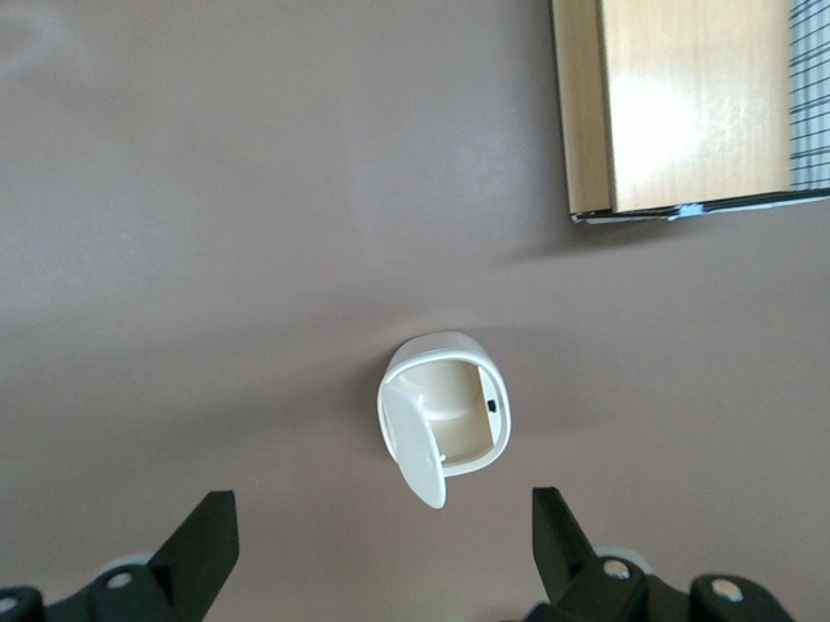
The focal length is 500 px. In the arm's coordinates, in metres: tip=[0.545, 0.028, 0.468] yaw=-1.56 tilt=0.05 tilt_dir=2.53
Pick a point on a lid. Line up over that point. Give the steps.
Lid: pixel (413, 439)
Going straight down, the gripper lands at: (426, 289)
Gap right in the picture ≈ -0.013 m
Gap up in the picture ≈ -0.139 m
Picture right, in the arm's axes = (cos(yaw), sin(yaw)) = (cos(-1.56), sin(-1.56)) = (0.011, -1.000)
Picture up, in the arm's axes = (-sin(yaw), cos(yaw)) = (1.000, 0.011)
Move = gap right * picture right + gap up * picture up = -0.013 * (0.011, -1.000) + (-0.139) * (1.000, 0.011) = (-0.139, 0.011) m
Goal = tip + move = (0.545, 0.028) + (-0.139, 0.011) = (0.406, 0.039) m
Length of the move = sqrt((-0.139)^2 + 0.011^2) = 0.139 m
Lined up before the move (within 0.02 m)? 0.139 >= 0.02, so no
